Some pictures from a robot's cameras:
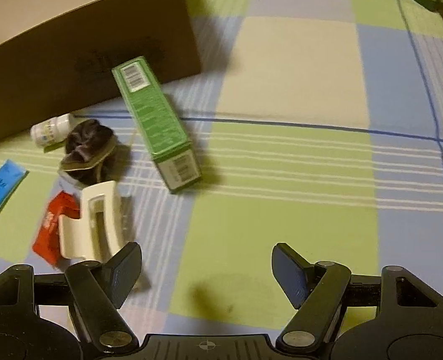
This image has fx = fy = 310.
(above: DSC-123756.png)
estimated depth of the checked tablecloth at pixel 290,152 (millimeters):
262
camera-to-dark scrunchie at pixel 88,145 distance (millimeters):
248
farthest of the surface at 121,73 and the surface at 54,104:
surface at 54,104
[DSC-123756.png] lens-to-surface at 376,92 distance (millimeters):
282
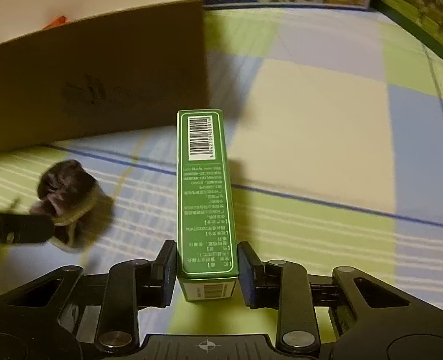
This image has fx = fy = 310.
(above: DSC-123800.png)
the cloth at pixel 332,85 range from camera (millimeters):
308
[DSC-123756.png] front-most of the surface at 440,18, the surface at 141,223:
surface at 141,223
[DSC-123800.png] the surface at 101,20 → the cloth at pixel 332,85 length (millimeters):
237
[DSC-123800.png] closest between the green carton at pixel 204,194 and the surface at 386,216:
green carton at pixel 204,194
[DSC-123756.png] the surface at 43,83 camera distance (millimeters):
272
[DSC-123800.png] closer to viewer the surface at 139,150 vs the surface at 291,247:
surface at 291,247
